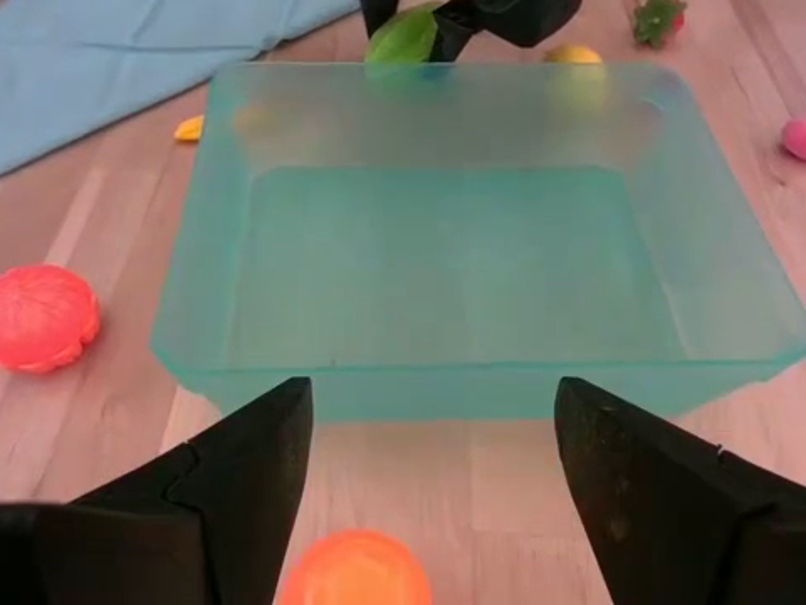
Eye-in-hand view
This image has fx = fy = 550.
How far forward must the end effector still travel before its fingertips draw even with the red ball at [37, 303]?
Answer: Close to 13.2 centimetres.
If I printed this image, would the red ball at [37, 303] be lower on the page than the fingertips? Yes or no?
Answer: No.
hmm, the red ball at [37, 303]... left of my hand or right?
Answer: I'd say left.
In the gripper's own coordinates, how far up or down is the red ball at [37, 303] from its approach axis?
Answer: Move the gripper 2.5 centimetres down.
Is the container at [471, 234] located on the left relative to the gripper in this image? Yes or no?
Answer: No.
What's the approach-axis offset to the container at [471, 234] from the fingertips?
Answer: 21.4 centimetres more.
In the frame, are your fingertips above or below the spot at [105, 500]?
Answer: The fingertips appear above the spot at [105, 500] in the frame.
